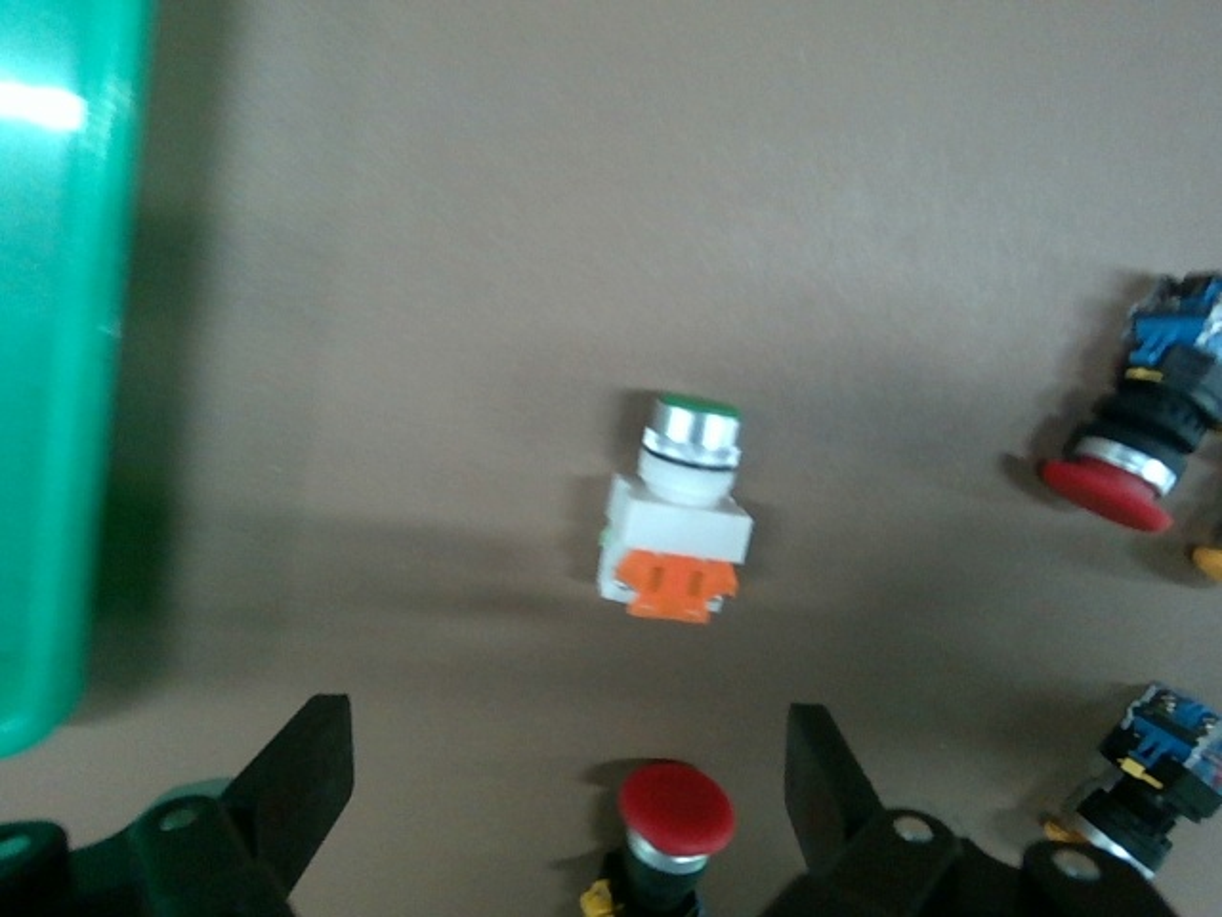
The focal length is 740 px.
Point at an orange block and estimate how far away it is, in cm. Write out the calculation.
Position in the image: (673, 583)
Edge pixels: (621, 581), (733, 595)
Apparent size = sqrt((733 - 621)^2 + (595 - 581)^2) = 113 px
True size: about 3.3 cm
Distance from the camera = focal length * true size / apparent size = 740 * 3.3 / 113 = 21.6 cm
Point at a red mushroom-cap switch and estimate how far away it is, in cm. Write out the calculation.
Position in the image: (673, 803)
Edge pixels: (632, 775), (725, 845)
Apparent size = sqrt((725 - 632)^2 + (845 - 775)^2) = 116 px
True size: about 3.7 cm
Distance from the camera = focal length * true size / apparent size = 740 * 3.7 / 116 = 23.6 cm
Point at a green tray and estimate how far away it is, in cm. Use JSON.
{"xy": [73, 56], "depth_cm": 18.0}
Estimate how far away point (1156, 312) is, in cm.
23.6
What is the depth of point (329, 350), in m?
0.209
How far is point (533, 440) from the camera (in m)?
0.225
